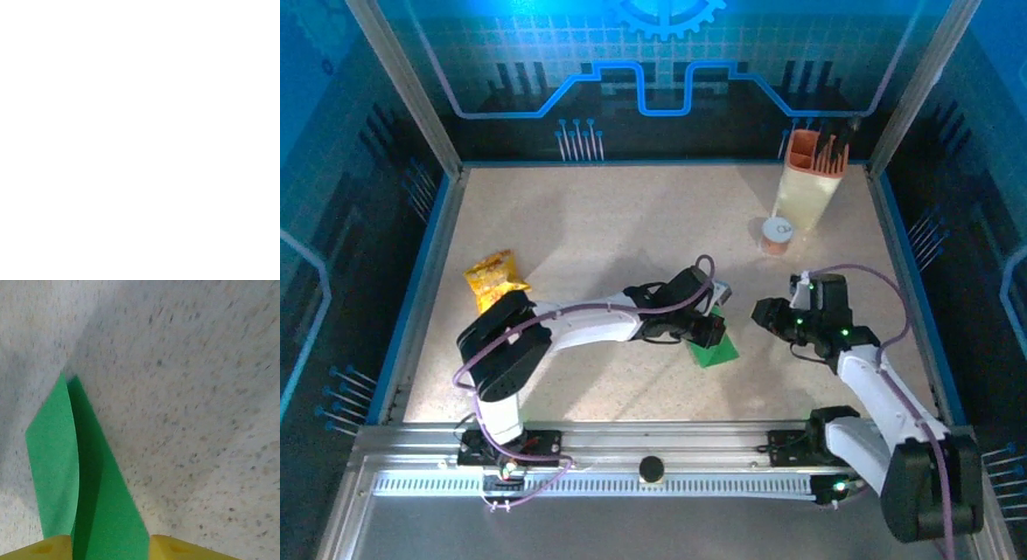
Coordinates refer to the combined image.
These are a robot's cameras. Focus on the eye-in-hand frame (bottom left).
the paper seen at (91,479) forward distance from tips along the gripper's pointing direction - 12.0 cm
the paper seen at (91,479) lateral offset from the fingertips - 1.3 cm to the left
